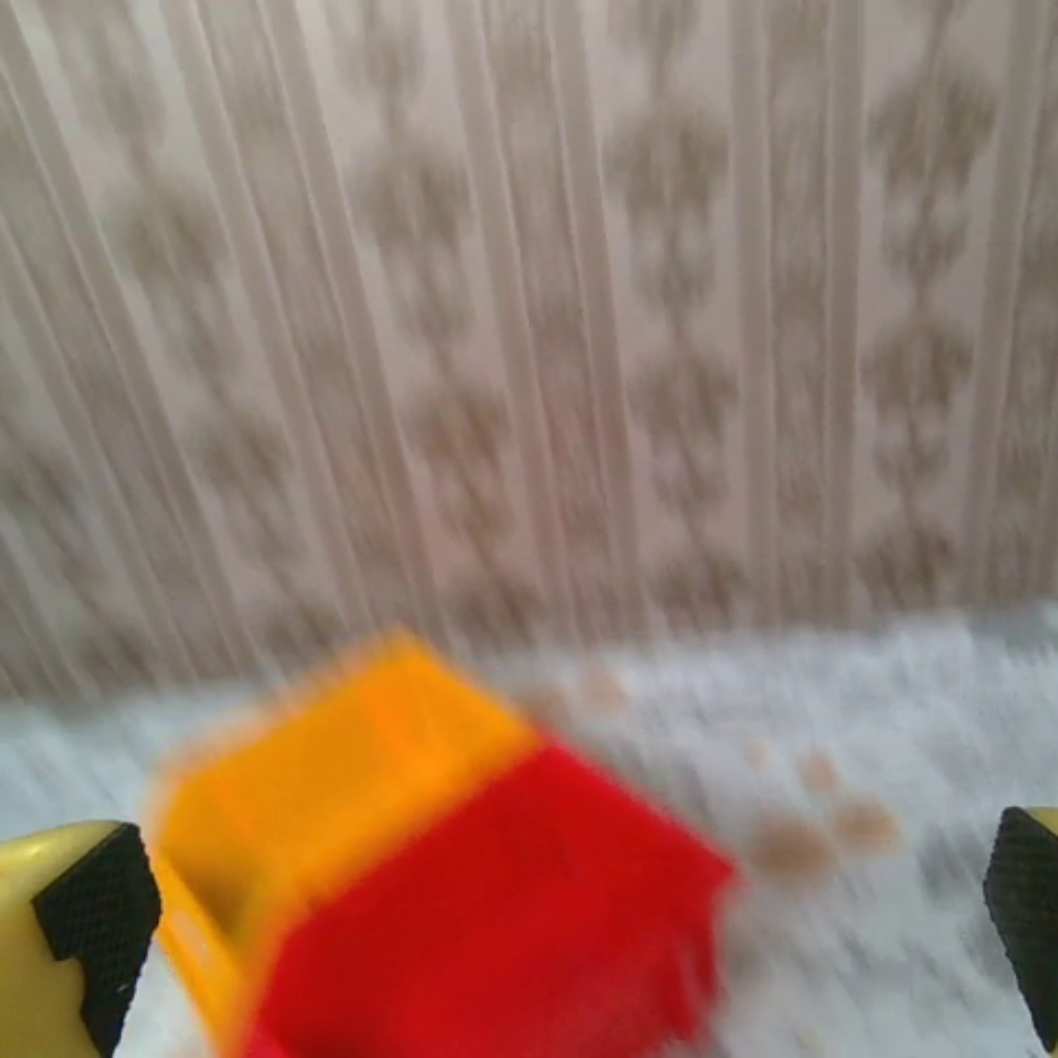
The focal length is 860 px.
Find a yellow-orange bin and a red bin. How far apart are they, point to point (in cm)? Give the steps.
Yellow-orange bin: at (278, 814), depth: about 44.8 cm
Red bin: at (538, 926), depth: about 39.7 cm
Offset in the image plane: about 14.2 cm
Depth offset = 44.8 - 39.7 = 5.1 cm
Straight-line distance = sqrt(offset in the image plane^2 + depth offset^2) = sqrt(14.2^2 + 5.1^2) = 15.1 cm
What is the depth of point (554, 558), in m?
0.581
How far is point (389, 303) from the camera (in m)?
0.499
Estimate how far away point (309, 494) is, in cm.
55.8
